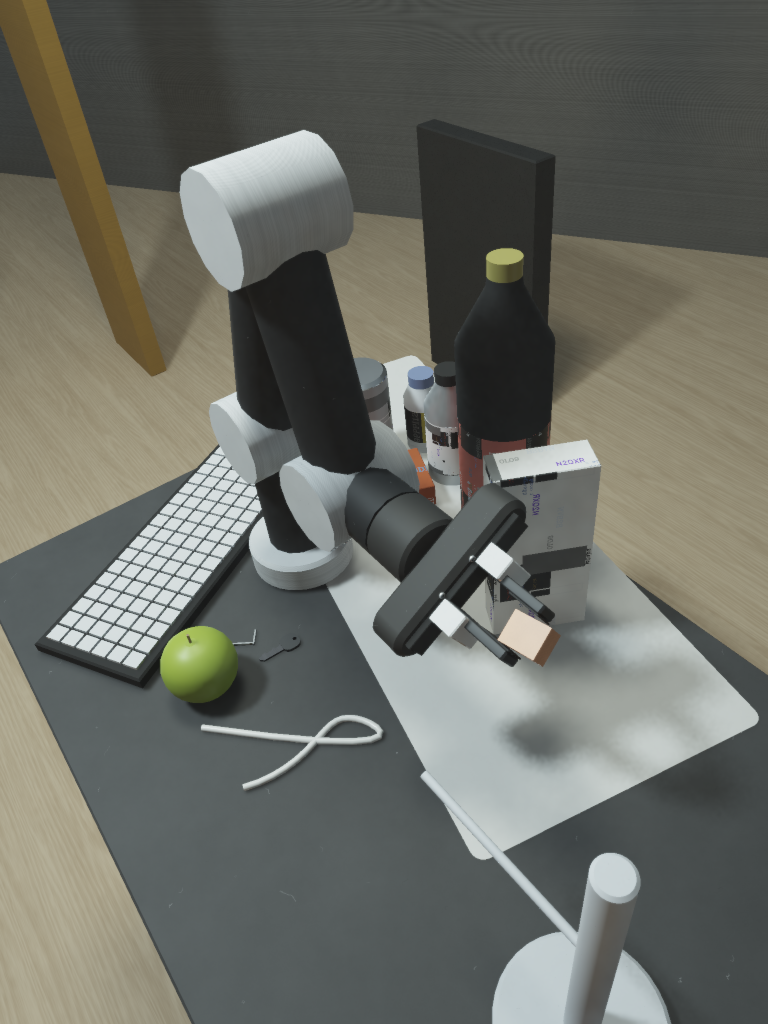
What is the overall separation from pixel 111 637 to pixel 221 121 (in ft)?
10.656

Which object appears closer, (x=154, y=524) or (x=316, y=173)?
(x=316, y=173)

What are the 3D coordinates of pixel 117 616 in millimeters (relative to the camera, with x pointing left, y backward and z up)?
(266, -797, -104)

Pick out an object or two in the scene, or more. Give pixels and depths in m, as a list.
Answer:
- bottle [502,371]: 0.671 m
- keyboard [160,577]: 0.832 m

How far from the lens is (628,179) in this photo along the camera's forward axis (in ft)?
9.231

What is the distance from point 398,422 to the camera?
1022mm

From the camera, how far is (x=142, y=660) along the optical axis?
75.3 centimetres

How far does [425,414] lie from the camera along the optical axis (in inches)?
34.54

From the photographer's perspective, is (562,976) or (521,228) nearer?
(562,976)

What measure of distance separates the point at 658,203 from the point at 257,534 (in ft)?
8.284

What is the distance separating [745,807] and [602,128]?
2679 mm

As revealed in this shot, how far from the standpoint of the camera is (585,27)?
2575 millimetres

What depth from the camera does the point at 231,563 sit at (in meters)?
0.844

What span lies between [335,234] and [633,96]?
8.368ft

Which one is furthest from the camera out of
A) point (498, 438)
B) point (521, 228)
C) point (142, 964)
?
point (521, 228)

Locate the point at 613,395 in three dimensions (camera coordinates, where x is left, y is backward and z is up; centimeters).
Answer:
(-65.0, -225.7, 33.0)

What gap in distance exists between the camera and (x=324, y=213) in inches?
20.92

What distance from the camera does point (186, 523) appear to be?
89.1 cm
